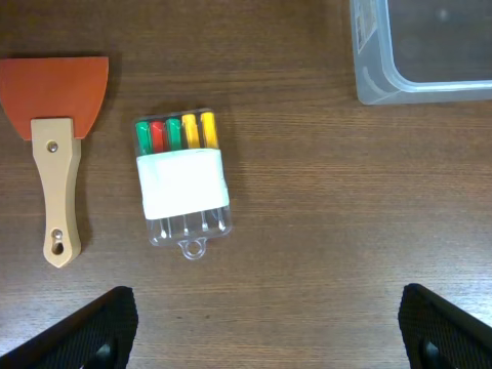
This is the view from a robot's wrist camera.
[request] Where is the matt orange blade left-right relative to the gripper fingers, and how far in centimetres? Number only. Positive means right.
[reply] -18.8
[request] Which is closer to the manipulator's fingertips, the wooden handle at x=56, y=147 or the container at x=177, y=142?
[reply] container
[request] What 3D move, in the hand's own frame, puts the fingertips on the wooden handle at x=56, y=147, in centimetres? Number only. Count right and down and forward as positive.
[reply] [-18.4, 2.4, 19.9]
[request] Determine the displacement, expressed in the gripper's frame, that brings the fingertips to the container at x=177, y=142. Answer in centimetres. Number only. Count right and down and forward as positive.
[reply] [-8.0, 2.2, 20.4]
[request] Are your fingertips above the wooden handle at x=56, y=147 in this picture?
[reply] no
